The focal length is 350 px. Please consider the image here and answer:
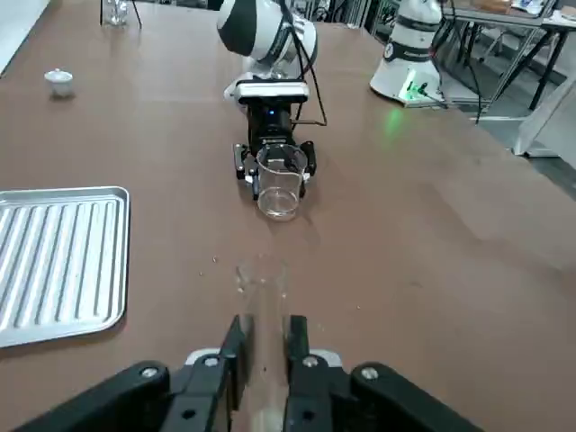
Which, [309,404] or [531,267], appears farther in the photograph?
[531,267]

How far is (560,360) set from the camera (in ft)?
1.548

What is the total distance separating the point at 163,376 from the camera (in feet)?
0.348

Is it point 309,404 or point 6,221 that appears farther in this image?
point 6,221

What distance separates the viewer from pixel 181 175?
62.3 cm

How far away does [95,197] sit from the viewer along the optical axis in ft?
1.780

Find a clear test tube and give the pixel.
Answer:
(263,287)

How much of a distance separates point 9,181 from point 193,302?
1.220 feet

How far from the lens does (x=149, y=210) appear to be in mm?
549

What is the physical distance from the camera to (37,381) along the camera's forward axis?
1.157ft

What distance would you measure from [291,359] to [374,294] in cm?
41.1

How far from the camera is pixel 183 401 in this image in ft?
0.272

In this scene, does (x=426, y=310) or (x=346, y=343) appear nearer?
(x=346, y=343)

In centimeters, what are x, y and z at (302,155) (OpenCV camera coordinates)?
(2.2, -10.9, 58.2)

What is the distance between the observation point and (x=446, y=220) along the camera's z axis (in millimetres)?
653

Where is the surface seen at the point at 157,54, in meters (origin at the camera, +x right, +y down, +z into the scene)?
(-0.375, -0.474, 0.986)

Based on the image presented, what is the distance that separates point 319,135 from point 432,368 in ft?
1.777

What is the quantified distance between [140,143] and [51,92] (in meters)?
0.277
